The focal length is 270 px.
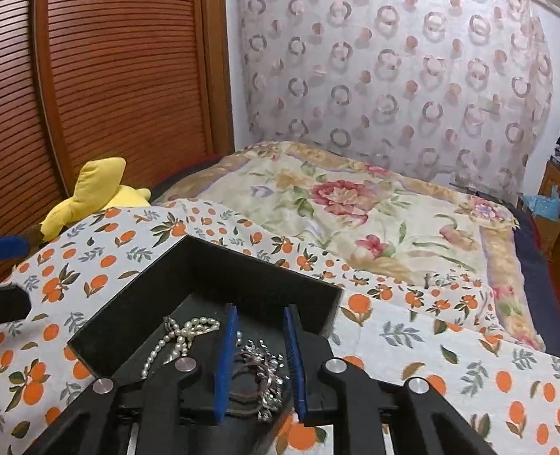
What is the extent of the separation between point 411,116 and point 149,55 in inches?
62.21

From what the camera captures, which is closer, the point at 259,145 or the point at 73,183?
the point at 73,183

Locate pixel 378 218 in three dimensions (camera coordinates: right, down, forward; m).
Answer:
(0.330, -0.032, 0.867)

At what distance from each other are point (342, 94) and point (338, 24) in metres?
0.522

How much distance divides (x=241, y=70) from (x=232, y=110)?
1.159 feet

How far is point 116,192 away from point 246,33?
1.852 metres

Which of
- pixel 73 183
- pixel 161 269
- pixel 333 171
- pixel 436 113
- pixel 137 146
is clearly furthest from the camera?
pixel 436 113

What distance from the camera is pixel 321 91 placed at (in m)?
1.764

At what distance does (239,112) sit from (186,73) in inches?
46.00

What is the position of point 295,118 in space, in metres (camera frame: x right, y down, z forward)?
(0.123, -0.830, 1.965)

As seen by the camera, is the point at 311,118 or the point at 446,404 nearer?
the point at 446,404

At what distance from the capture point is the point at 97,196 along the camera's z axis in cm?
48.3

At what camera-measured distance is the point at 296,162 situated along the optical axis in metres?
1.195

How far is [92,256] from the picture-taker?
0.272 metres

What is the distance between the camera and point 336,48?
1.545 m

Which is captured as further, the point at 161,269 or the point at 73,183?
the point at 73,183

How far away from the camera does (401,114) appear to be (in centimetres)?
160.6

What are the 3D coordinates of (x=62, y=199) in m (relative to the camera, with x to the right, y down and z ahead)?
(-0.687, -0.105, 0.657)

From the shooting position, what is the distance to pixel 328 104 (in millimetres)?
1799

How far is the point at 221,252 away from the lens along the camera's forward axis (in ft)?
0.639

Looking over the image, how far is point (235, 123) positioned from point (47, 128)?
65.91 inches

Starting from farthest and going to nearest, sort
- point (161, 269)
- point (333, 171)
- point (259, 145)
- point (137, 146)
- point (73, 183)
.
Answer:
point (259, 145), point (333, 171), point (137, 146), point (73, 183), point (161, 269)

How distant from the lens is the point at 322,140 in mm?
1963
